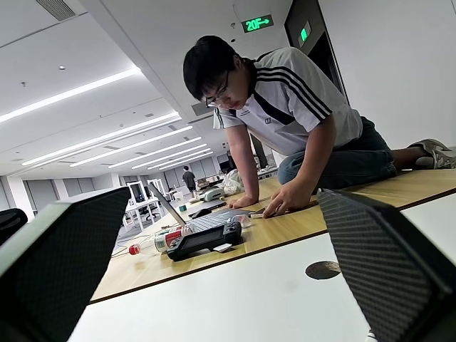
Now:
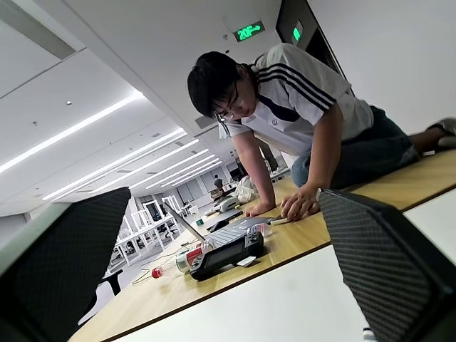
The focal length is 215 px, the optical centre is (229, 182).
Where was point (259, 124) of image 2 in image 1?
[253, 120]
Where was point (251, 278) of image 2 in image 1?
[224, 262]
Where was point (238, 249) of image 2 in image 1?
[216, 236]
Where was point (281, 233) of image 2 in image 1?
[258, 226]
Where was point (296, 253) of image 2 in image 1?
[268, 244]
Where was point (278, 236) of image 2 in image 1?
[255, 229]
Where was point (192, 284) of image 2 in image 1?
[167, 263]
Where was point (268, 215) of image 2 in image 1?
[250, 209]
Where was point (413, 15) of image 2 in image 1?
[416, 35]
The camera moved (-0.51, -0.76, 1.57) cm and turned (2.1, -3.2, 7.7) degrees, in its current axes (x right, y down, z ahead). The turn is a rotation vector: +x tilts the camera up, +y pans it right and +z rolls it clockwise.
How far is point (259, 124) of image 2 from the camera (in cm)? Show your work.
Match in image 1: (253, 120)
Lens distortion: small
Without the rotation = (253, 120) rotated by (-2.1, 3.2, -7.7) degrees = (257, 125)
Parallax in x = 257 - 259 = -2 px, too small to triangulate
Depth by eye ≈ 93.2 cm
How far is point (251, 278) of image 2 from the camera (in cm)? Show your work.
Match in image 1: (224, 262)
Lens distortion: small
Without the rotation = (224, 262) rotated by (-2.1, 3.2, -7.7) degrees = (247, 270)
Parallax in y = 270 - 278 = -8 px, too small to triangulate
Depth by eye ≈ 43.9 cm
